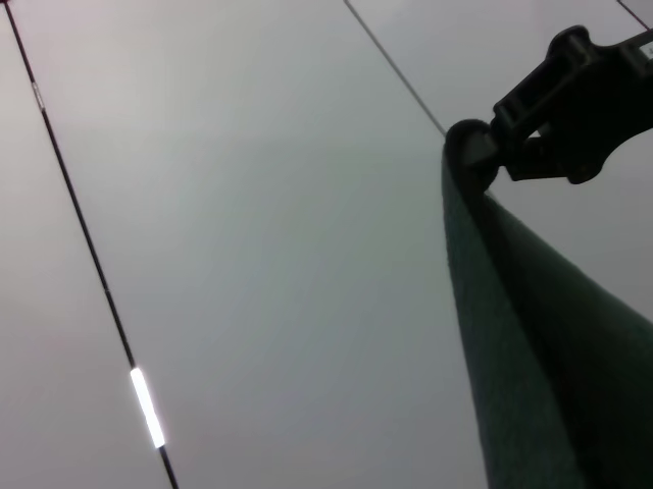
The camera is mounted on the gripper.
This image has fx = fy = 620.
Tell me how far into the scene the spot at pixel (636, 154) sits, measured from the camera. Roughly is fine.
27in

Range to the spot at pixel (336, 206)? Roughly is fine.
24in

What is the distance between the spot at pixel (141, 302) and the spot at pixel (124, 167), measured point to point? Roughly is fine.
6in

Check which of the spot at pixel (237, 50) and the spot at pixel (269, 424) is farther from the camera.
The spot at pixel (237, 50)

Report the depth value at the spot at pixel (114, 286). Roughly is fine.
21in

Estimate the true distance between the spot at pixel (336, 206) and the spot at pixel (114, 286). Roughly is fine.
8in

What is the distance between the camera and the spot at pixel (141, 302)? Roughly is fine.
21in

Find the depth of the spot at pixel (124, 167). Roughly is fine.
24in

